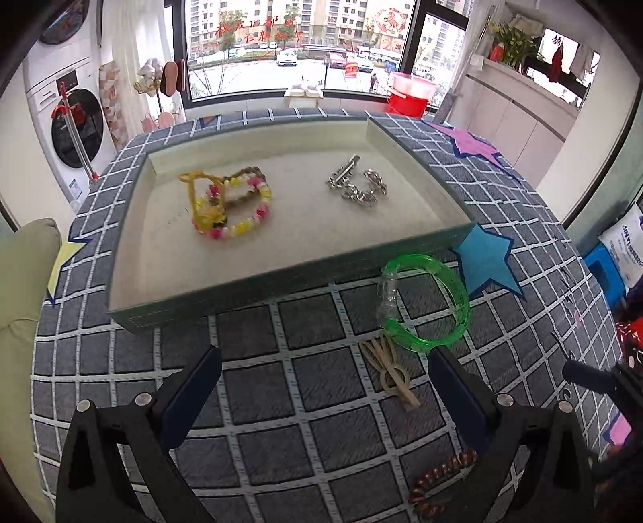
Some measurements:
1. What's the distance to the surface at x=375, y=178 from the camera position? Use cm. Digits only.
23.3
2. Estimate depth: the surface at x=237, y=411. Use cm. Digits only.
12.1
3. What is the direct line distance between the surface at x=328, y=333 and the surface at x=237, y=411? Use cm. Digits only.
7.5
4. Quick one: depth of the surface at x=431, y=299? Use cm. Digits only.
17.7
